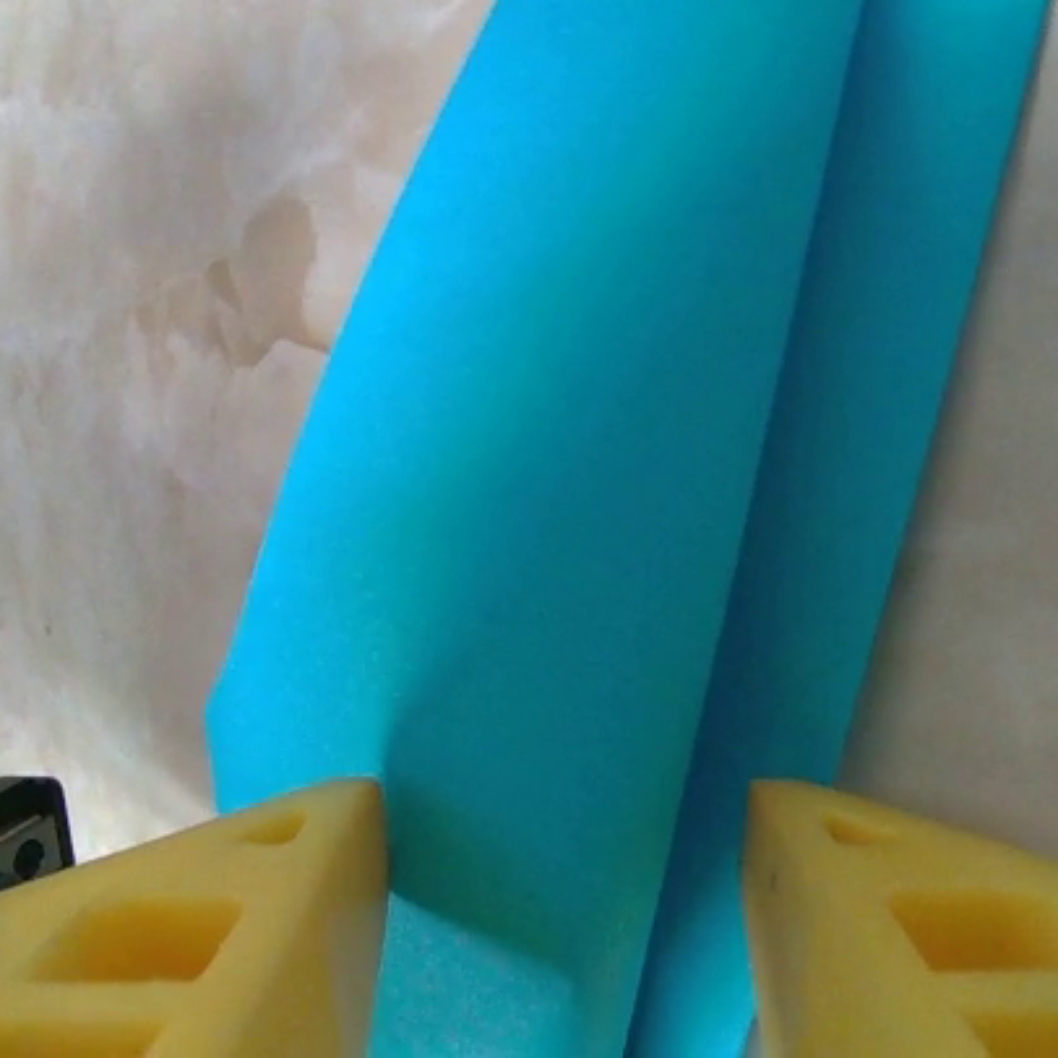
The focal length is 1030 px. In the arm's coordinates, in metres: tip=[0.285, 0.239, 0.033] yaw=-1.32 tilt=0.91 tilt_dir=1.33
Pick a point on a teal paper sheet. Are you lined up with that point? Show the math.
Teal paper sheet: pixel (512, 577)
Spot straight below the gripper: (567, 831)
Error right in the image ≈ -0.002 m
Error up in the image ≈ 0.024 m
Image right, in the arm's axes = (cos(yaw), sin(yaw)) = (cos(-1.32), sin(-1.32)) = (0.248, -0.969)
Image up, in the arm's axes = (-sin(yaw), cos(yaw)) = (0.969, 0.248)
Move = error right × image right + error up × image up = -0.002 × (0.248, -0.969) + 0.024 × (0.969, 0.248) = (0.023, 0.008) m
Target = tip + move = (0.285, 0.239) + (0.023, 0.008) = (0.308, 0.247) m
Length of the move = √(0.023² + 0.008²) = 0.024 m
Lined up (within 0.02 m)? 0.024 ≥ 0.02, so no
